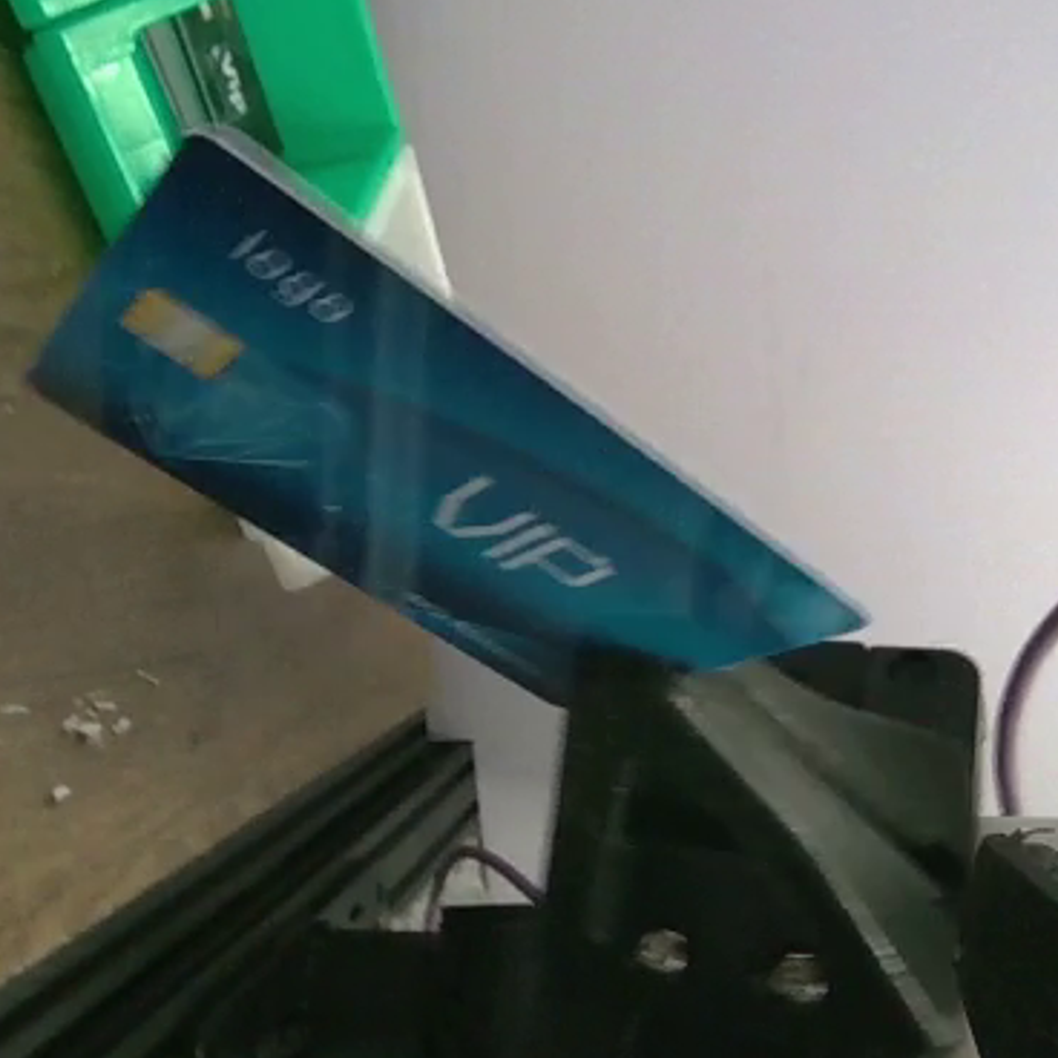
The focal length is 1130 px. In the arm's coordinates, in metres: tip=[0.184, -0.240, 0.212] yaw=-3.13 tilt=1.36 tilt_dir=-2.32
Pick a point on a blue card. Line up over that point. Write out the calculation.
Blue card: at (424, 452)
Where the gripper would land: left of the image
Error right in the image ≈ 0.007 m
Error up in the image ≈ 0.046 m
Image right, in the arm's axes = (cos(yaw), sin(yaw)) = (cos(-3.13), sin(-3.13)) = (-1.000, -0.012)
Image up, in the arm's axes = (-sin(yaw), cos(yaw)) = (0.012, -1.000)
Move = error right × image right + error up × image up = 0.007 × (-1.000, -0.012) + 0.046 × (0.012, -1.000) = (-0.006, -0.046) m
New position = tip + move = (0.184, -0.240) + (-0.006, -0.046) = (0.178, -0.286) m
Length of the move = √((-0.006)² + (-0.046)²) = 0.046 m
Lined up before the move (within 0.02 m)? 0.046 ≥ 0.02, so no
